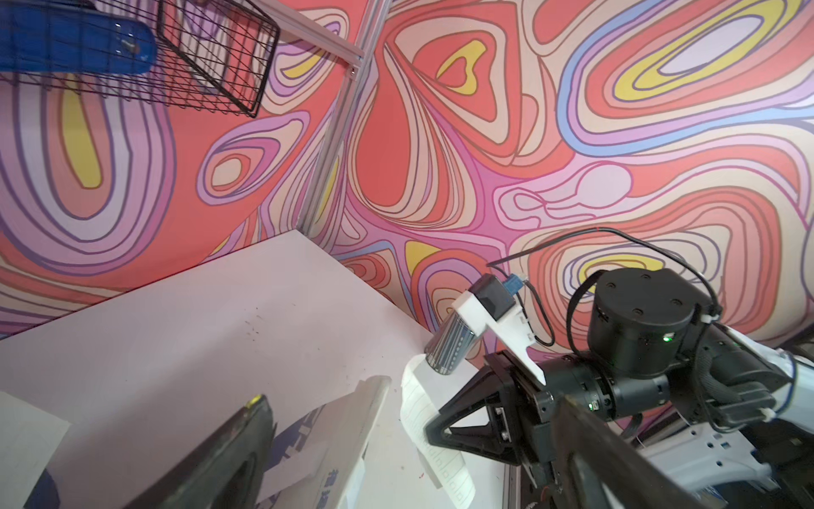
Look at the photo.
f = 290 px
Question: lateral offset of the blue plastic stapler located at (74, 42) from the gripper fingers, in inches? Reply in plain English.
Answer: The TCP must translate sideways to align with the blue plastic stapler located at (74, 42), by 8.7 inches to the left.

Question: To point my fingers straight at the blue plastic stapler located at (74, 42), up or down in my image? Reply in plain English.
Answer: In the camera picture, the vertical way to aim at the blue plastic stapler located at (74, 42) is up.

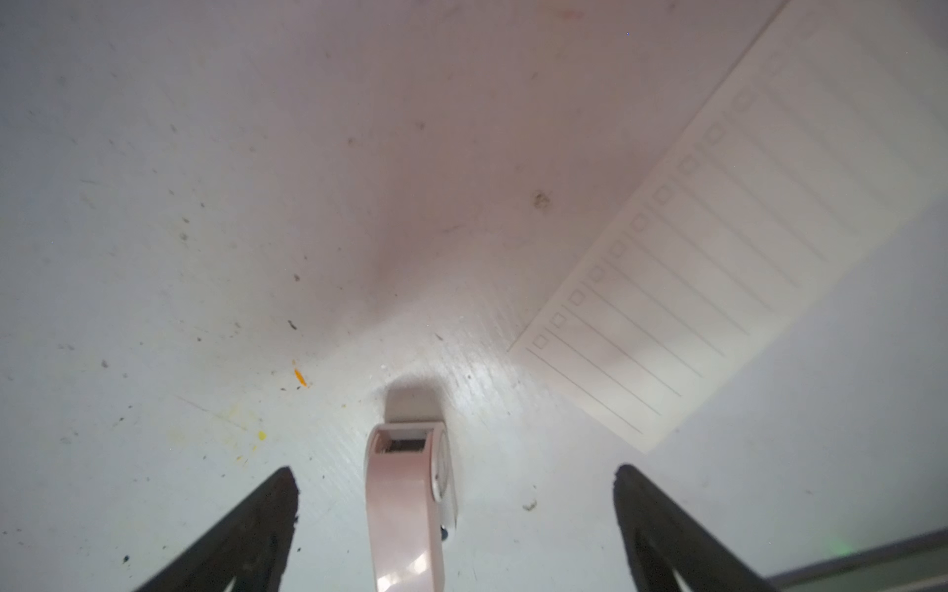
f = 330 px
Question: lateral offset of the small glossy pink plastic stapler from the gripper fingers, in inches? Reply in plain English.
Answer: The TCP must translate sideways to align with the small glossy pink plastic stapler, by 0.8 inches to the left.

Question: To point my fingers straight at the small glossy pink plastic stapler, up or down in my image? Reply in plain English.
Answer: In the camera picture, the vertical way to aim at the small glossy pink plastic stapler is down.

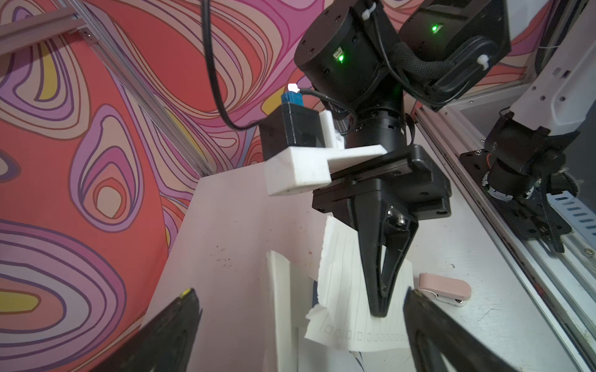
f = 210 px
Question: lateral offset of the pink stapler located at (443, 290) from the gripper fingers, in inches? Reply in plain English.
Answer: The TCP must translate sideways to align with the pink stapler located at (443, 290), by 8.4 inches to the right.

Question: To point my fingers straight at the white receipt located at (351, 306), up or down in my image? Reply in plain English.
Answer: In the camera picture, the vertical way to aim at the white receipt located at (351, 306) is down.

